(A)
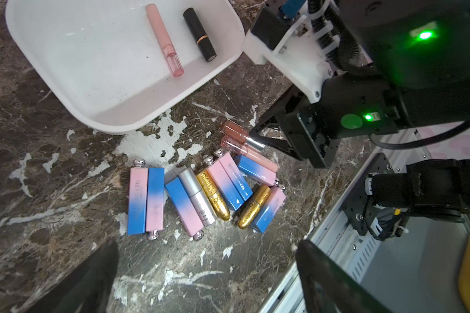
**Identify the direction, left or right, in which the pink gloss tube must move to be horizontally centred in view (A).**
right

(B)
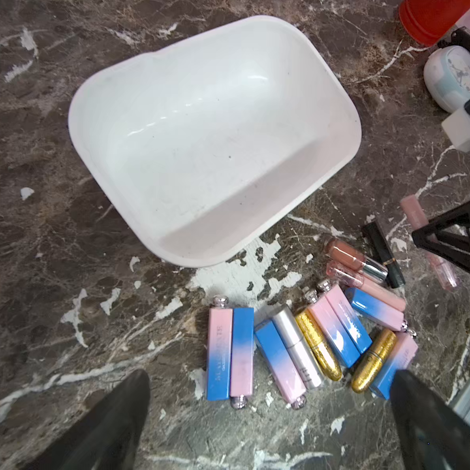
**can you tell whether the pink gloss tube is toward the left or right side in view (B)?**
right

